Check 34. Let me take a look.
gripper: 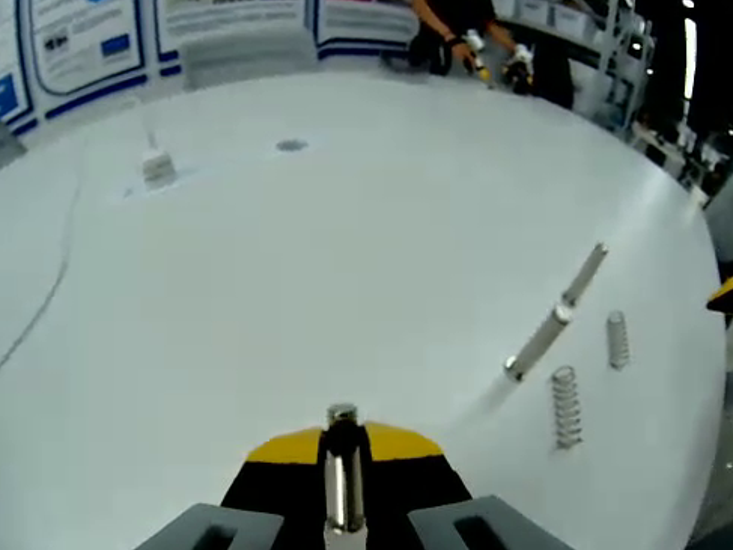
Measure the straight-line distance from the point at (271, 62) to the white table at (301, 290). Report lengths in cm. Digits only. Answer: 89.5
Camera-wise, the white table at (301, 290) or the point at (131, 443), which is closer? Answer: point at (131, 443)
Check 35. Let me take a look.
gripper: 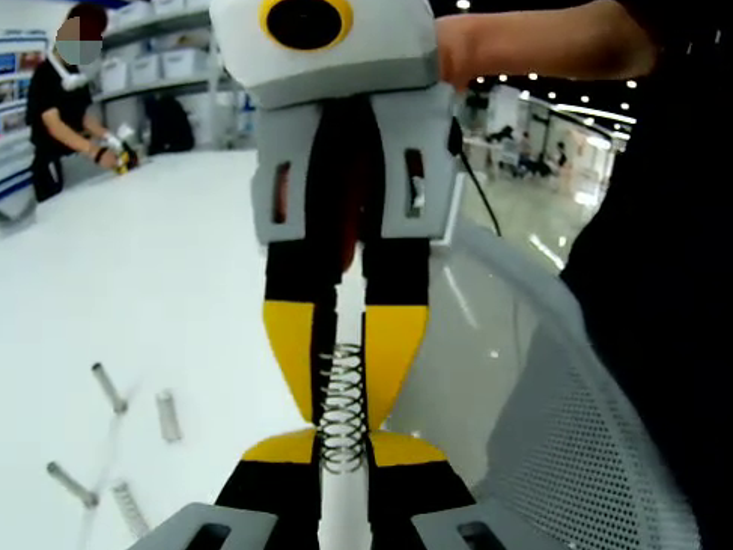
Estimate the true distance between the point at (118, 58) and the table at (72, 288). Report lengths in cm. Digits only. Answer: 256.1
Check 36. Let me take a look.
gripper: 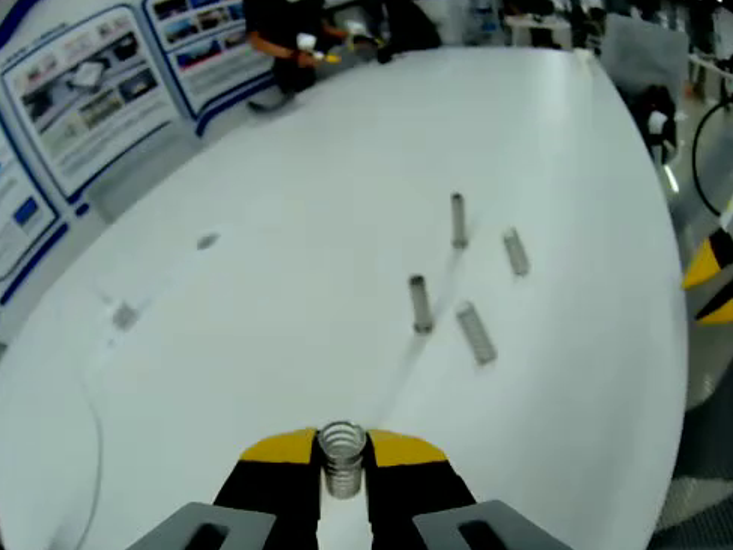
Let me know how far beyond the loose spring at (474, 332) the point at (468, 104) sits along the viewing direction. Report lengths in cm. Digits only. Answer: 36.0
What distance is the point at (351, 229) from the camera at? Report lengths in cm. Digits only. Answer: 36.7
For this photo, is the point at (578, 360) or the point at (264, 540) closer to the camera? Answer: point at (264, 540)
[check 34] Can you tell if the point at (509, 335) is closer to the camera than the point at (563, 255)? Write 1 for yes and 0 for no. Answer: 1
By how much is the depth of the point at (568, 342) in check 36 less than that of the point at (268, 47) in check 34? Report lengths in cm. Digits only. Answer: 54.1
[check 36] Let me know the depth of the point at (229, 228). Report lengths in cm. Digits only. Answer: 45.0
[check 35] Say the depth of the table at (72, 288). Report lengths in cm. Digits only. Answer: 34.8
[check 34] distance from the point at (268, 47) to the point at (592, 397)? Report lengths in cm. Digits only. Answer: 105.1
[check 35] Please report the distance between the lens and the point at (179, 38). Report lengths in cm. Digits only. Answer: 236.1
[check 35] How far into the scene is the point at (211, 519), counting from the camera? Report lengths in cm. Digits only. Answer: 4.6
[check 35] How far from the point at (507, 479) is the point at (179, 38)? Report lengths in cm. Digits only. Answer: 412.1
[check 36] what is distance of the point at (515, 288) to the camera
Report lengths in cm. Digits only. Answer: 25.3
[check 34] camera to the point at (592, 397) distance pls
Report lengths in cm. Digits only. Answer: 17.0
